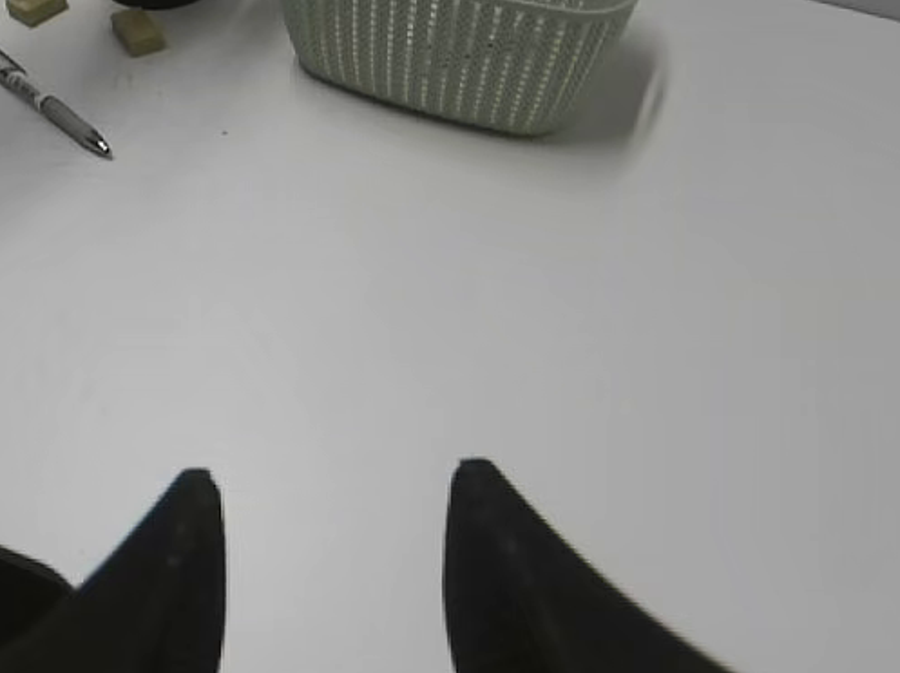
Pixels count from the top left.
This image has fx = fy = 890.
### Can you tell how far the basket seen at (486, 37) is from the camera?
Close to 469 mm.

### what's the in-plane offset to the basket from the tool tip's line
You'd go 85 mm to the right and 27 mm up.

